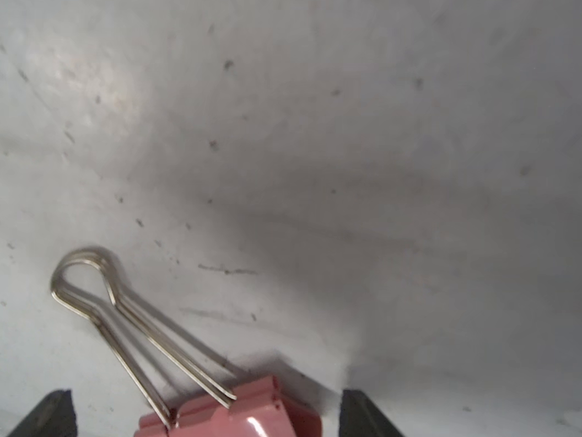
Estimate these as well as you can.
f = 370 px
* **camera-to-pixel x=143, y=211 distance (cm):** 7.2
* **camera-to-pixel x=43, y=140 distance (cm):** 6.4
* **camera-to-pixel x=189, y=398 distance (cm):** 10.7
